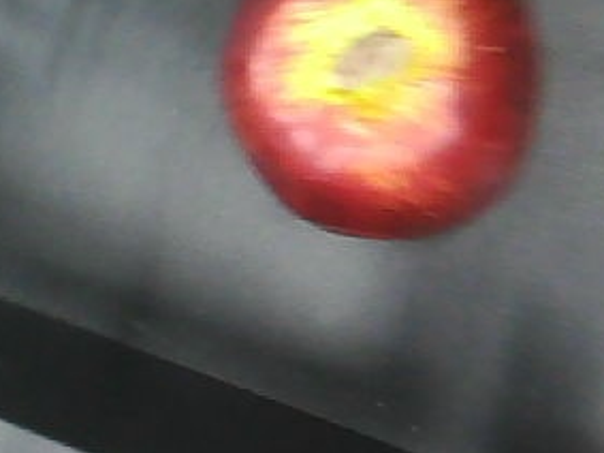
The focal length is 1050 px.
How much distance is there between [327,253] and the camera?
287mm

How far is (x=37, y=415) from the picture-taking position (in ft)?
0.800

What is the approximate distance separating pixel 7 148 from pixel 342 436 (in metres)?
0.124

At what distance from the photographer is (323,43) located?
0.209 m

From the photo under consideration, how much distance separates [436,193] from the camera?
21.1cm

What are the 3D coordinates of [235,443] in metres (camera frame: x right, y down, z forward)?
(-0.016, 0.052, 0.261)

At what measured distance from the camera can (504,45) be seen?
0.206 meters

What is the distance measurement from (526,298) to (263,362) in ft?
0.240

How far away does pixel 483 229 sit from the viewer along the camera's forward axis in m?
0.278

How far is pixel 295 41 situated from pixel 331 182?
0.097 ft

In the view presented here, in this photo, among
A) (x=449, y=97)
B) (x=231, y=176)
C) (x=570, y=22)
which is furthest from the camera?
(x=231, y=176)

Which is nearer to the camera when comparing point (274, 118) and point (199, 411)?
point (274, 118)

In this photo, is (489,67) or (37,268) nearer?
(489,67)

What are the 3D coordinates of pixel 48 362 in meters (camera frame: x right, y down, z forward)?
(-0.065, 0.035, 0.277)

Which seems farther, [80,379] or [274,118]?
[80,379]

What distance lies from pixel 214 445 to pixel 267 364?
1.65 inches

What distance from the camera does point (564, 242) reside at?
0.897 feet

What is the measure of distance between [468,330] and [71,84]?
12.9cm

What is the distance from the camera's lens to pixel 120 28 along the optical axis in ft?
0.963

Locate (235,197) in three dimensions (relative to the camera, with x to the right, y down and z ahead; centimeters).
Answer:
(-1.8, -0.8, 29.1)

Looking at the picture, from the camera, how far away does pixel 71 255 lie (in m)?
0.302

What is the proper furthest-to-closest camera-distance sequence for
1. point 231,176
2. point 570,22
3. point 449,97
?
point 231,176
point 570,22
point 449,97

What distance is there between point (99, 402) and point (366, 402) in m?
0.072
